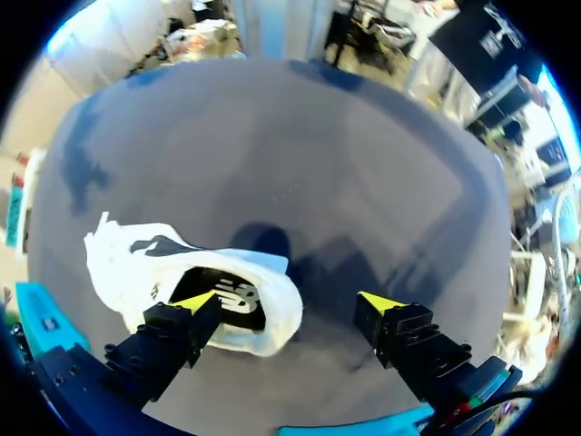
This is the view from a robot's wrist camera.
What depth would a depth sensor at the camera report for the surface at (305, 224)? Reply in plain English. The range from the camera to the surface at (305, 224) is 226mm.
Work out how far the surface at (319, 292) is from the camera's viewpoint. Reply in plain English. Relative to the camera, the surface at (319, 292) sits at a depth of 213mm.
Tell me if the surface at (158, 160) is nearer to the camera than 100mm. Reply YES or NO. NO
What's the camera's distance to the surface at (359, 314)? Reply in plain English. The camera's distance to the surface at (359, 314) comes out to 94mm.
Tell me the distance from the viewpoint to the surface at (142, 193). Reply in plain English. Measured from the camera, the surface at (142, 193) is 220mm away.
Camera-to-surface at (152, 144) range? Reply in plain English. The surface at (152, 144) is at a depth of 233mm.
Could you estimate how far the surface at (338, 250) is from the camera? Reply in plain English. In camera coordinates, the surface at (338, 250) has a depth of 223mm.
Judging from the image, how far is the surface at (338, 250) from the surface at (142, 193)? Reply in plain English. The distance of the surface at (338, 250) from the surface at (142, 193) is about 283mm.
